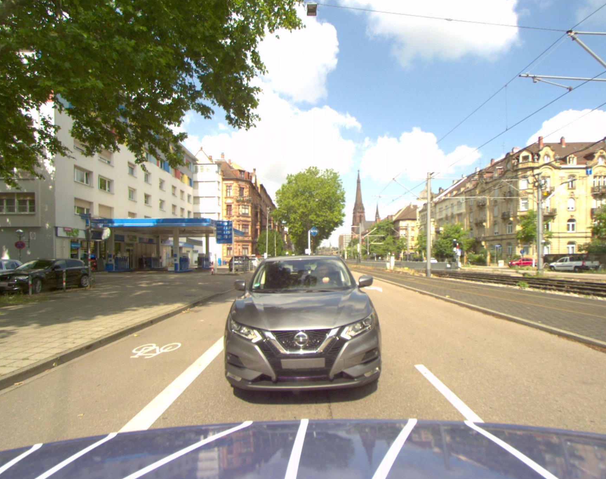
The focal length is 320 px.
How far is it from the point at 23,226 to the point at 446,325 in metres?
30.8

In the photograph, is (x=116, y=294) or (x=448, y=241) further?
(x=448, y=241)

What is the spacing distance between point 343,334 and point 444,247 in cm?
7175

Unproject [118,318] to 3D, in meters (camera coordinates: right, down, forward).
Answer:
(-5.00, 2.16, 8.60)

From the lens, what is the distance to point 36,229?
25146 millimetres

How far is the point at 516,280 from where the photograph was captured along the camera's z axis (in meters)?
20.5

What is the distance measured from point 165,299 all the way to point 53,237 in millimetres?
19106

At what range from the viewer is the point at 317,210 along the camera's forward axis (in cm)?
6267

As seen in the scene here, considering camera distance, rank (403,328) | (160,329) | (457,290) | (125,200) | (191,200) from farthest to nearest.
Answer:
(191,200) > (125,200) > (457,290) > (160,329) > (403,328)

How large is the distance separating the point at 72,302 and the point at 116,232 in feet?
81.0

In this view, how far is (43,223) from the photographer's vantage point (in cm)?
2518

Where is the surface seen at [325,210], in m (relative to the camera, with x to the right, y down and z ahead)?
(4.42, -5.52, 62.39)

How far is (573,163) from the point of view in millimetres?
52814

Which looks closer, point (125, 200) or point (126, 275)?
point (126, 275)

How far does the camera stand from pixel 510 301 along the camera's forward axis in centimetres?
1006

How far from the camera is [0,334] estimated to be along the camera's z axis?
6642 mm

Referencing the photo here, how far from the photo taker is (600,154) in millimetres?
52711

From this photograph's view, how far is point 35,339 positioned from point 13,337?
0.59m

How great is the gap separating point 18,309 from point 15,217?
2117 centimetres

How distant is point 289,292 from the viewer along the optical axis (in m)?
5.47

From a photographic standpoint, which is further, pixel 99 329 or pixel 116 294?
pixel 116 294

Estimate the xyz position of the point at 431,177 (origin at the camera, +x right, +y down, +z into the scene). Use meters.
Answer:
(9.31, -4.39, 23.32)

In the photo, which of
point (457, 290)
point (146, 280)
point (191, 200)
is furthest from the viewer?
point (191, 200)
